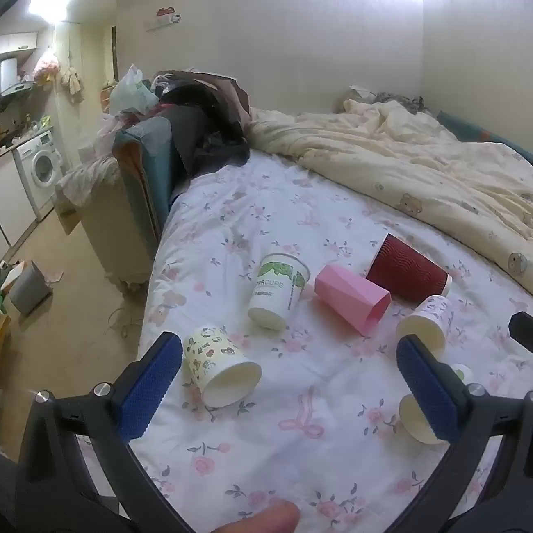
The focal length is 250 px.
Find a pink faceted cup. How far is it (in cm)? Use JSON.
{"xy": [351, 297], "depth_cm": 30.1}
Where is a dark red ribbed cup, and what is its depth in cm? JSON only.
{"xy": [408, 271], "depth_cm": 33.5}
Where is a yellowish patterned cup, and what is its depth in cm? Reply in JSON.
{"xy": [219, 365], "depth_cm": 20.8}
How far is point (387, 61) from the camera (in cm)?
116.4
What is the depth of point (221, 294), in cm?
35.0
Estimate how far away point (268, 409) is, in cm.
23.7
